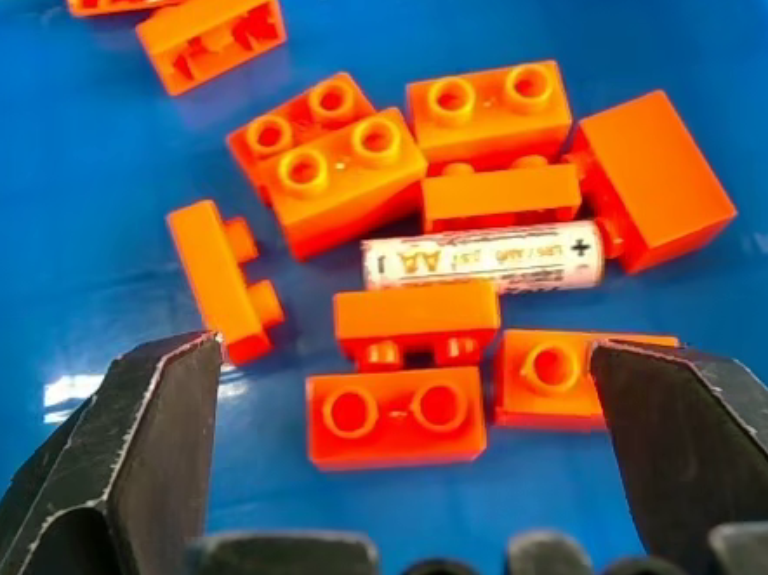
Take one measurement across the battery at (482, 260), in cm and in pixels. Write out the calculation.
Actual size ≈ 4.7 cm
Edges: (364, 268), (603, 253)
Apparent size = √((603 - 364)² + (268 - 253)²) = 239 px
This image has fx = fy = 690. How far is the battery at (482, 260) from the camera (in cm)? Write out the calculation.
Distance from the camera = focal length · actual size / apparent size = 690 · 4.7 / 239 = 13.6 cm
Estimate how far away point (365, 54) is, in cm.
16.3
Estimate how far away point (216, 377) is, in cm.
10.4
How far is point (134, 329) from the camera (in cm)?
14.6
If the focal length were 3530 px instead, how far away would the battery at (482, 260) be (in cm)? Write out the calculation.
Distance from the camera = focal length · actual size / apparent size = 3530 · 4.7 / 239 = 69.4 cm
